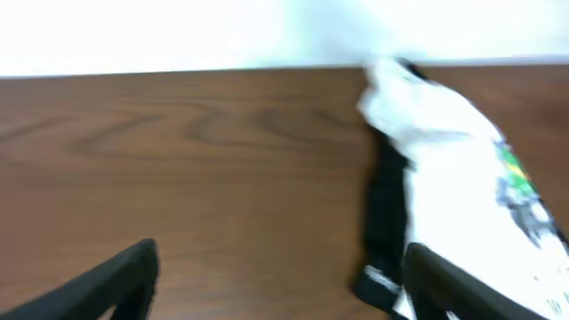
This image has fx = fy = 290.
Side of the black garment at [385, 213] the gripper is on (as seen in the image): left
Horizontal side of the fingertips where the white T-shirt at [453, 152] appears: right
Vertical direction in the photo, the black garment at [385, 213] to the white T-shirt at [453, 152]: up.
